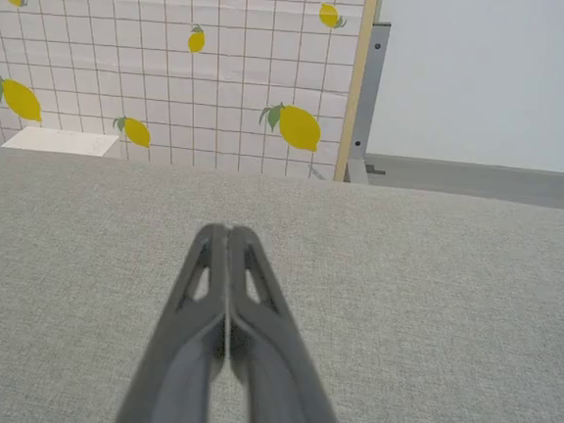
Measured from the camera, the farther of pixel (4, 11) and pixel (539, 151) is pixel (539, 151).
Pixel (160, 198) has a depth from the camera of 41.0 centimeters.
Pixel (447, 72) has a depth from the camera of 105.1 centimeters.
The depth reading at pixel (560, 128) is 110.0 centimeters.
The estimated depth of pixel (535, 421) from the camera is 27.0 centimeters.
